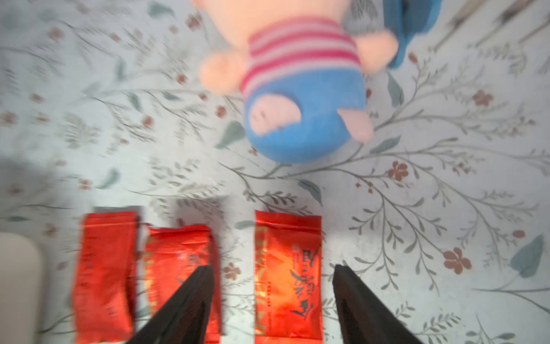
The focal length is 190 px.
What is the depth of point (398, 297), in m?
0.151
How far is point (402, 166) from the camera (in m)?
0.162
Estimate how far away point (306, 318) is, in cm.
14.7
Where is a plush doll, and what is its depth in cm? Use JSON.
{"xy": [295, 63], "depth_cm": 11.0}
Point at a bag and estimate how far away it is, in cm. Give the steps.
Pixel: (287, 274)
Opposite edges: (255, 277), (320, 277)
Span in the image = 320 - 255 = 65 px
Actual span: about 5.1 cm
Distance from the camera = focal length * actual span / span in the image = 190 * 5.1 / 65 = 14.9 cm
